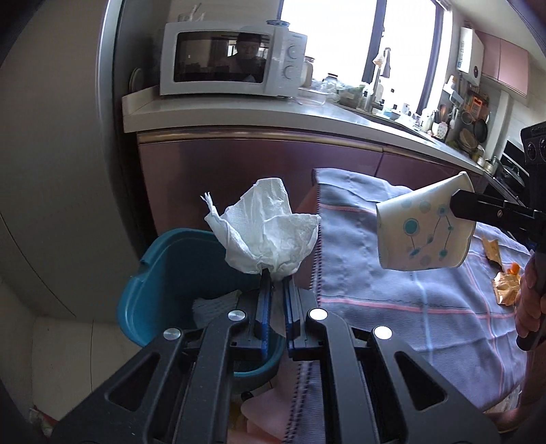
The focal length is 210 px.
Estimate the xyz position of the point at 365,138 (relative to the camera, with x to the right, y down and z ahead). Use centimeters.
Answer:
(26.7, -24.7, 55.5)

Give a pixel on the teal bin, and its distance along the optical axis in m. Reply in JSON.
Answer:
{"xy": [160, 273], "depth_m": 0.262}

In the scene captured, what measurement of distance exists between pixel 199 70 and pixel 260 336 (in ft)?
2.18

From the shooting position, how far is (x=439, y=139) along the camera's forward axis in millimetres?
1243

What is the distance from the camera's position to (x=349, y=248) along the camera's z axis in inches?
9.34

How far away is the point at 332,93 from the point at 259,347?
1.14 m

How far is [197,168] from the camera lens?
47.0 centimetres

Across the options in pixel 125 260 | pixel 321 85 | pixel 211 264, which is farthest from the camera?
pixel 321 85

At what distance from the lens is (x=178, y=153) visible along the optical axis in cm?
42.9

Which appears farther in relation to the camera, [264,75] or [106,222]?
[264,75]

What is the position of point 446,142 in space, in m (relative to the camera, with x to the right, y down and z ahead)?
(1.538, -0.711, 1.334)

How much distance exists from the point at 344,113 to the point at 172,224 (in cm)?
65.8

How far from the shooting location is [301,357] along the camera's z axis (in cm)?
6.6

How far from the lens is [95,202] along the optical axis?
1.082ft

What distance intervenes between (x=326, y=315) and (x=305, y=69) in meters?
0.96

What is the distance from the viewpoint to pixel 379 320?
165mm

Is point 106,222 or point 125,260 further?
point 125,260

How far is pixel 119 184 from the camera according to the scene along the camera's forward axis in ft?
1.25

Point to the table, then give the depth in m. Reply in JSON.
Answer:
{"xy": [392, 290], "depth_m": 0.193}
